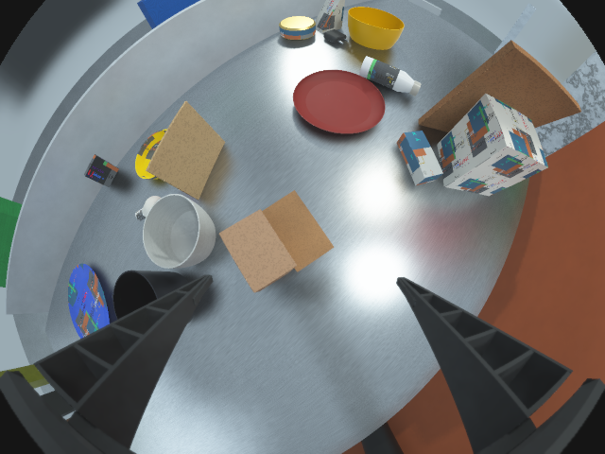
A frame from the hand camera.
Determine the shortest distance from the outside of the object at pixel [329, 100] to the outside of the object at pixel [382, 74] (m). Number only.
0.006
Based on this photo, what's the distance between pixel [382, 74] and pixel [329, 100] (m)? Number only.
0.114
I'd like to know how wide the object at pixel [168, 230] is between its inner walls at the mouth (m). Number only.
0.089
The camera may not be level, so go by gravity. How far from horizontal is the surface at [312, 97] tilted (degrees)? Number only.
0
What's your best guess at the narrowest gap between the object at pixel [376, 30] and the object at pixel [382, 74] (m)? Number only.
0.089
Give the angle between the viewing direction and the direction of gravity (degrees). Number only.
10
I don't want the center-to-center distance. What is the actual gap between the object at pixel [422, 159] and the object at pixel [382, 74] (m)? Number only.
0.096
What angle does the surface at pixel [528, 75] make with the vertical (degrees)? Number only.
14
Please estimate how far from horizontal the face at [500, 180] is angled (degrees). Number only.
90
